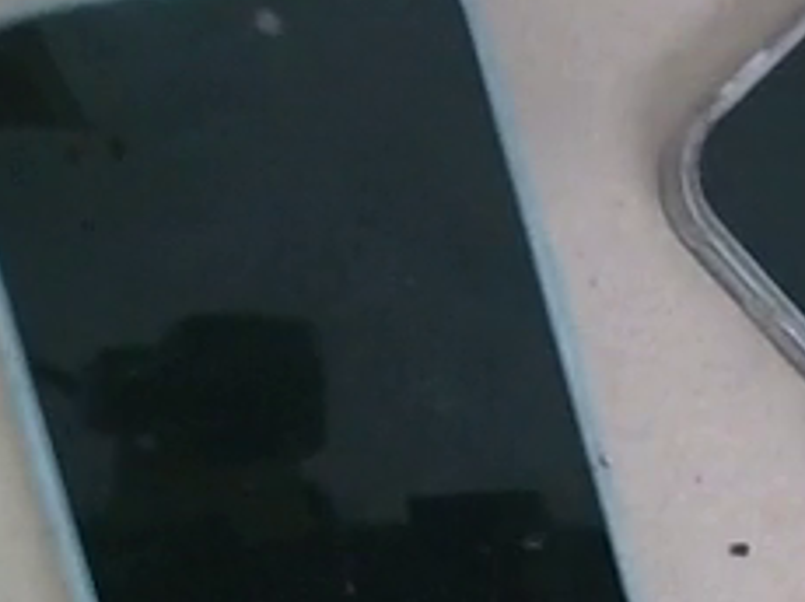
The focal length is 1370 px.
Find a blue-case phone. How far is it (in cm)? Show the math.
Pixel: (320, 516)
Opposite edges: (67, 573), (582, 415)
Span in the image = √((582 - 67)² + (573 - 415)²) = 539 px
Real span ≈ 7.3 cm
Depth = focal length × real span / span in the image = 1370 × 7.3 / 539 = 18.6 cm
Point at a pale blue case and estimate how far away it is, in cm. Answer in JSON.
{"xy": [75, 568], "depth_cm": 17.9}
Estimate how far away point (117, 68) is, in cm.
18.2
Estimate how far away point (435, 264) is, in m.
0.192
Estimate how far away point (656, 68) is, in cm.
21.3
